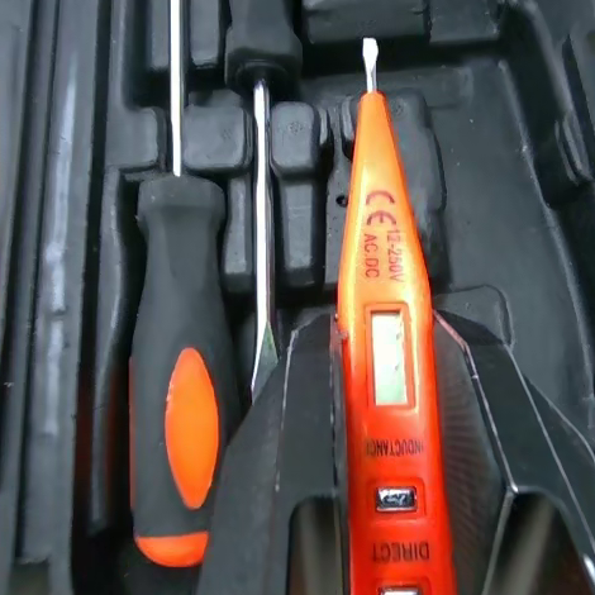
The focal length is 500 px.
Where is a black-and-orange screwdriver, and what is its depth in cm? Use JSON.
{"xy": [185, 399], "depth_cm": 11.0}
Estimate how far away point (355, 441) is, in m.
0.081
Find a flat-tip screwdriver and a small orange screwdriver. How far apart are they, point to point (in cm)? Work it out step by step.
Flat-tip screwdriver: at (263, 50), depth ~ 13.5 cm
Small orange screwdriver: at (401, 566), depth ~ 7.8 cm
Difference in the image plane ~ 11.6 cm
Depth difference = 13.5 - 7.8 = 5.7 cm
Total distance = sqrt(difference in the image plane**2 + depth difference**2) = sqrt(11.6**2 + 5.7**2) = 12.9 cm
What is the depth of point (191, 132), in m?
0.133
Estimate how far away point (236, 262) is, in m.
0.128
